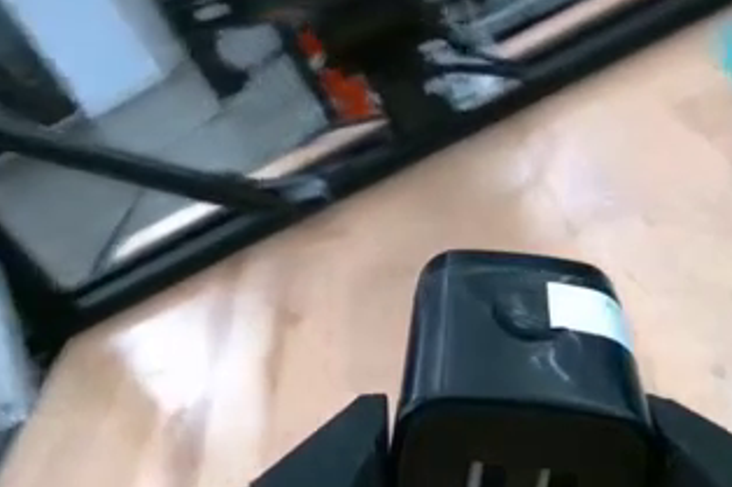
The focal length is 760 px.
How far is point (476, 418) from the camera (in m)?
0.093
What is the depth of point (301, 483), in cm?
7.6
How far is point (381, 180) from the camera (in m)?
0.606
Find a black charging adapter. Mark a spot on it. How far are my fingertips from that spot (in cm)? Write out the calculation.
Where the fingertips would meet: at (502, 429), depth ≈ 10.9 cm
Black charging adapter: at (516, 420), depth ≈ 9.3 cm
Forward = object depth - fingertip depth = 9.3 - 10.9 = -1.6 cm
Right of the fingertips ≈ 0.0 cm
Down from the fingertips ≈ -0.4 cm
Distance = sqrt(forward^2 + right^2 + down^2) = sqrt((-1.6)^2 + 0.0^2 + (-0.4)^2) = 1.6 cm
